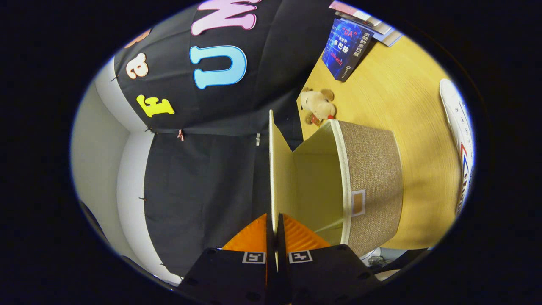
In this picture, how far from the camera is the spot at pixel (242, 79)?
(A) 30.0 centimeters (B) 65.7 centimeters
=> (B)
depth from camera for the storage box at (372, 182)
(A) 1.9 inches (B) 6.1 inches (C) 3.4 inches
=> (B)
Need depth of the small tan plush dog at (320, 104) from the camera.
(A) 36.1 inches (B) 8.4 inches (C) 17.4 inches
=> (C)
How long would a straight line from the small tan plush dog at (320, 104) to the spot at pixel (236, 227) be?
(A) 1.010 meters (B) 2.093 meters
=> (A)
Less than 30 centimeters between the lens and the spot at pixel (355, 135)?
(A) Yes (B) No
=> (A)
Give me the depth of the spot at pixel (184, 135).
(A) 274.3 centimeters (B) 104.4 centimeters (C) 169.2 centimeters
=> (B)
